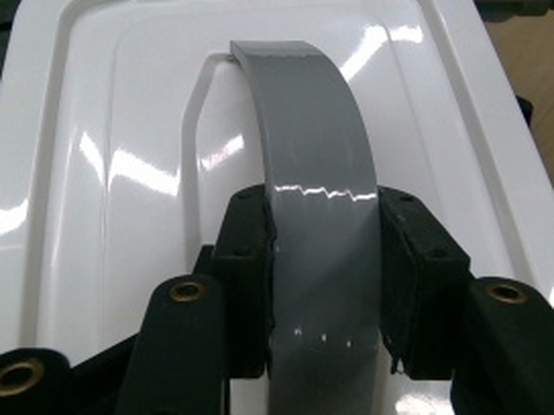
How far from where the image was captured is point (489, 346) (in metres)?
0.063

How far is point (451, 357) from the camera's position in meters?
0.079

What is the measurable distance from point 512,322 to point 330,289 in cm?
3.8

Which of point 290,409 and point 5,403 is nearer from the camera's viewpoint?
point 5,403

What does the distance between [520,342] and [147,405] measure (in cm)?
4.9

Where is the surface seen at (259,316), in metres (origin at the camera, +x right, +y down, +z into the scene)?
(-0.003, 0.020, 0.080)

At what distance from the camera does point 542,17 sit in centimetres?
28.9

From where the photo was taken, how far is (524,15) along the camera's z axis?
0.290 metres

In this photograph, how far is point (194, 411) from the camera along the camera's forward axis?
1.97 inches

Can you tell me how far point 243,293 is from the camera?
0.079m

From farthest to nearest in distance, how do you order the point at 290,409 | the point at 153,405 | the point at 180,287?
the point at 290,409, the point at 180,287, the point at 153,405

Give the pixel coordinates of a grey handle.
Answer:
[316, 210]

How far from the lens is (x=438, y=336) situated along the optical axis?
78 millimetres

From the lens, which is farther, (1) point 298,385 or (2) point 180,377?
(1) point 298,385

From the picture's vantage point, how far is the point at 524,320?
6.4 centimetres

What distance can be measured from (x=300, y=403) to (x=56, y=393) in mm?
53

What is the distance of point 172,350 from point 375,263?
5.1 cm

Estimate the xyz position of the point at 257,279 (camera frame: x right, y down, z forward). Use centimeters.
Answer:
(-0.3, 1.3, 7.9)
